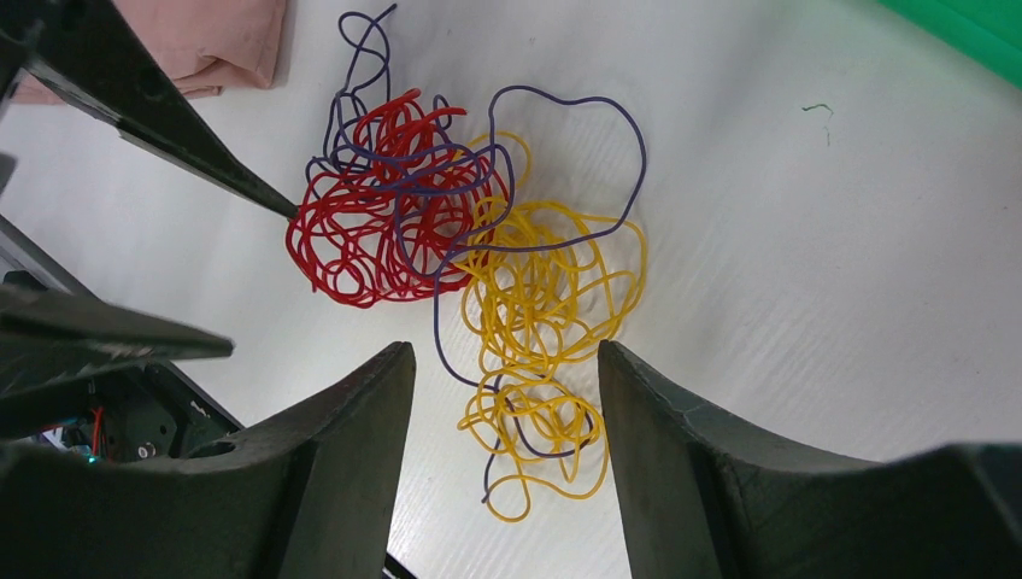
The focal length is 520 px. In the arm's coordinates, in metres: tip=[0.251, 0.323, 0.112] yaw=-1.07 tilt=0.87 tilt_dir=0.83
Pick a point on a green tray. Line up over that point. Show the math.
Green tray: pixel (994, 33)
Going straight down, the gripper lands at: (582, 310)
Offset right in the image: about 0.133 m
Offset up in the image: about 0.094 m
Image right, in the arm's axes = (cos(yaw), sin(yaw)) = (cos(-1.07), sin(-1.07)) = (0.480, -0.877)
Image up, in the arm's axes = (-sin(yaw), cos(yaw)) = (0.877, 0.480)
Move = offset right * image right + offset up * image up = 0.133 * (0.480, -0.877) + 0.094 * (0.877, 0.480) = (0.146, -0.072) m
Target = tip + move = (0.251, 0.323) + (0.146, -0.072) = (0.397, 0.251) m
Distance to move = sqrt(0.146^2 + (-0.072)^2) = 0.163 m
Lined up before moving (within 0.02 m)? 0.163 >= 0.02, so no
